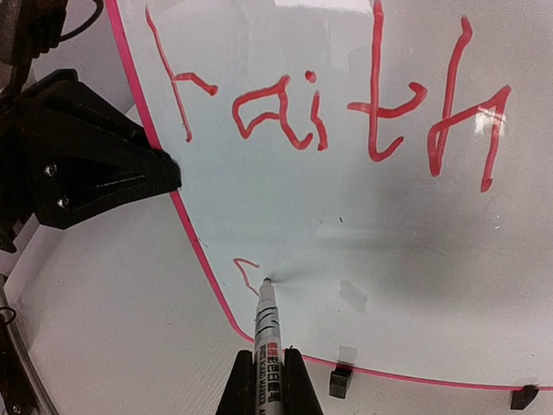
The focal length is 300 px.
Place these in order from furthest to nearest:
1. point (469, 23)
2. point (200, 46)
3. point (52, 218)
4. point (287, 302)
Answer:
1. point (287, 302)
2. point (52, 218)
3. point (200, 46)
4. point (469, 23)

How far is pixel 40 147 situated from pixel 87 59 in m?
0.43

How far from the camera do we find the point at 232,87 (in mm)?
98

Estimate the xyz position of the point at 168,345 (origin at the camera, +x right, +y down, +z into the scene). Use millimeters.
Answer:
(-108, 139, 271)

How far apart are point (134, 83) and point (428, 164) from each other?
0.386 ft

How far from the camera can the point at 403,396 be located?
7.74 inches

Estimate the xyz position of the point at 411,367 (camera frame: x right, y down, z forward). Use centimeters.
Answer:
(9.3, 11.0, 17.4)

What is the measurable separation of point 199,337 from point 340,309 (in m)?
0.17

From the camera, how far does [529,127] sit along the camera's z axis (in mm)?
67

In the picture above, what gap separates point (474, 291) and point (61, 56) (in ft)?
1.89

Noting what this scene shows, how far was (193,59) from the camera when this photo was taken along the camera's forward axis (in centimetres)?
9.6

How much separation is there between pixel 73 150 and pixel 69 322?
0.33 meters

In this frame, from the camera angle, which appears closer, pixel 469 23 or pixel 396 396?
pixel 469 23

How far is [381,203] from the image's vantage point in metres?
0.11

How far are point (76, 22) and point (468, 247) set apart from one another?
578mm

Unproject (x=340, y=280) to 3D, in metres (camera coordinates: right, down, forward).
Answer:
(0.031, 0.035, 0.141)

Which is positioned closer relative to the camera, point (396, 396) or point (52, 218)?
point (52, 218)

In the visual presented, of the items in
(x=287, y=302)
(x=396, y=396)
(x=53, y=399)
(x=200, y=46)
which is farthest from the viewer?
(x=53, y=399)

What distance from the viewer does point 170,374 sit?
0.834 feet

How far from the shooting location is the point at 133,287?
31.5cm

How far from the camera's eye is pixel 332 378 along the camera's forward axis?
19.5 cm

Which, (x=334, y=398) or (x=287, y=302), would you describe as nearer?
(x=287, y=302)

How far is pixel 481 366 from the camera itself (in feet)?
0.48
